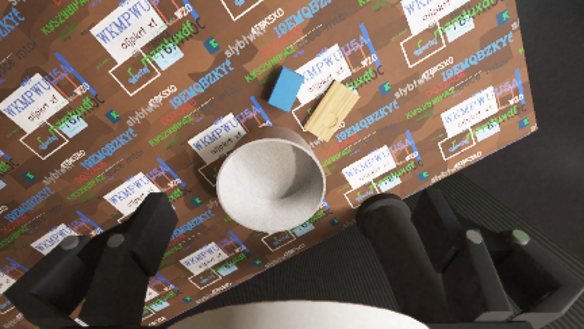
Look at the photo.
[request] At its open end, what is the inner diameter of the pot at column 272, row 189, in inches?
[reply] 5.2
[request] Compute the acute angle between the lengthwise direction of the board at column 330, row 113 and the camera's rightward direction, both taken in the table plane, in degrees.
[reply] 58
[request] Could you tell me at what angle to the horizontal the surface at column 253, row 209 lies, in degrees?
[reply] 84
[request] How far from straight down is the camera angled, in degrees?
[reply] 27
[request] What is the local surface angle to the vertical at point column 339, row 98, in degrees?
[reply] 90
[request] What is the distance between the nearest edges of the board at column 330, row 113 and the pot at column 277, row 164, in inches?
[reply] 0.5
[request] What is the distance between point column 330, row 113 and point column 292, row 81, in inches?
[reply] 2.7
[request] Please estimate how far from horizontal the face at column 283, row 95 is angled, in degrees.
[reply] 0
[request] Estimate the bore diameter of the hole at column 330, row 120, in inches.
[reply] 0.8
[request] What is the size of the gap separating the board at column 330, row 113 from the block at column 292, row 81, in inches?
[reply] 1.2
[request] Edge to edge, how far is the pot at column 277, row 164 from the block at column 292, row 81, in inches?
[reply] 0.9
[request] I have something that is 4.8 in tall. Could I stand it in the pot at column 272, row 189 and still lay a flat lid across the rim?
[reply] no
